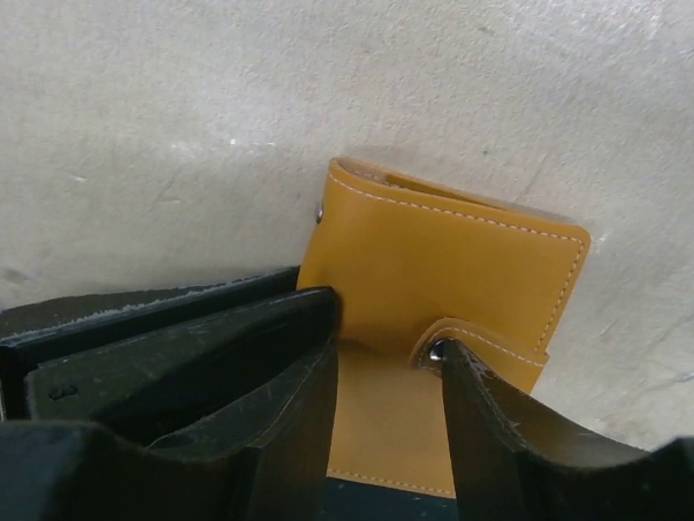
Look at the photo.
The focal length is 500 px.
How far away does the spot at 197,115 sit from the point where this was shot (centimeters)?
about 14.8cm
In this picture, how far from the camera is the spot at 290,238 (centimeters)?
about 16.0cm
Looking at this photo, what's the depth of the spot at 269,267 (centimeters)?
about 16.6cm
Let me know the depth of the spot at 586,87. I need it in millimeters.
about 126mm
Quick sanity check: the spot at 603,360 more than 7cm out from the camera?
yes
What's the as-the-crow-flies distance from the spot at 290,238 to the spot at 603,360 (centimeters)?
about 11.1cm
